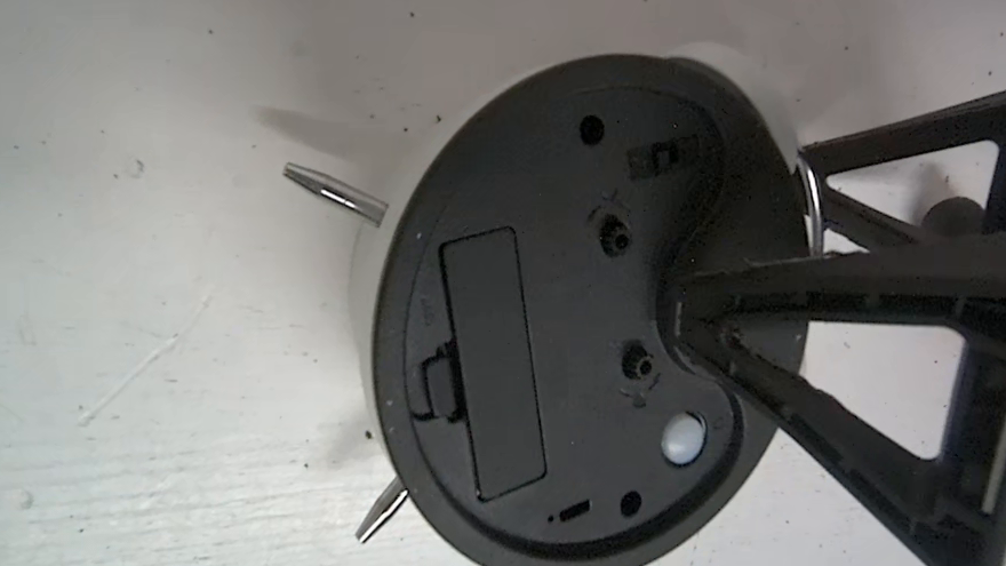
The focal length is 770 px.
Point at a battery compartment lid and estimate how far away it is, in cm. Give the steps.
Location: (494, 363)
Edge pixels: (476, 233), (510, 490)
Size in the image = sqrt((510 - 476)^2 + (490 - 233)^2) = 259 px
Real size: about 5.6 cm
Depth = focal length * real size / size in the image = 770 * 5.6 / 259 = 16.6 cm
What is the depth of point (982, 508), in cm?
13.1
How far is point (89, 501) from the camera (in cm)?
18.5
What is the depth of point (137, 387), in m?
0.185
